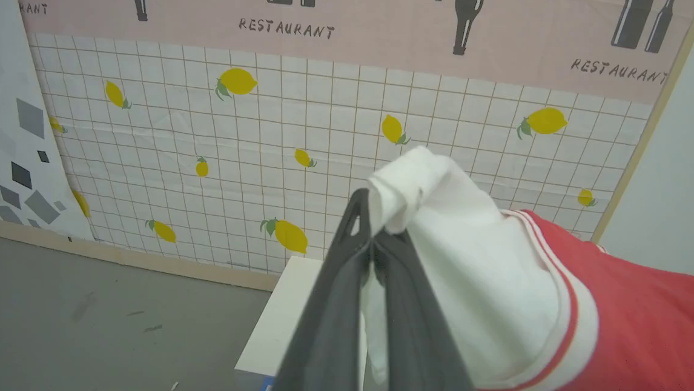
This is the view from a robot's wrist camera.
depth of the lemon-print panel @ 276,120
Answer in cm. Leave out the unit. 58.6
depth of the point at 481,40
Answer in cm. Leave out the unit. 46.8
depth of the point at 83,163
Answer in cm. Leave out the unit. 70.6
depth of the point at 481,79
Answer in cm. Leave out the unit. 49.6
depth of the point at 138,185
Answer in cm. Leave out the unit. 71.5
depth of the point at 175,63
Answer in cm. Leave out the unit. 55.8
